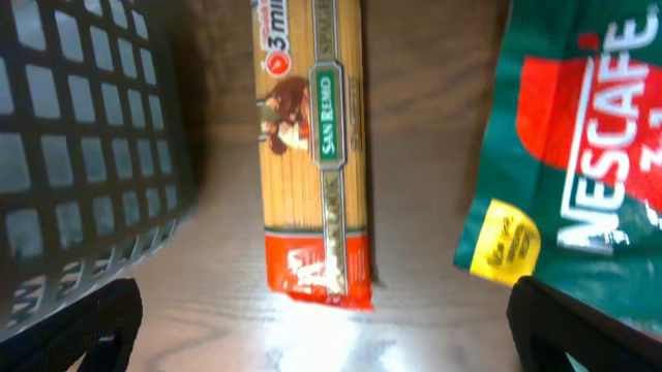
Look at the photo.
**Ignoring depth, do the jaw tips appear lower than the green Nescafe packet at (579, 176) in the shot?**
yep

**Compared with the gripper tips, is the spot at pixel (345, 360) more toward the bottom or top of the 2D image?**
bottom

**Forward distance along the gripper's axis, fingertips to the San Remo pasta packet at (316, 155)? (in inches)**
about 7 in

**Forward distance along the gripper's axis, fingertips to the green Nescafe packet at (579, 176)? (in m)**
about 0.11 m

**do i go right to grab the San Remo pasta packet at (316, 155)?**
nope

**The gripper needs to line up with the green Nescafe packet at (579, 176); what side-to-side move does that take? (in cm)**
14 cm to the right

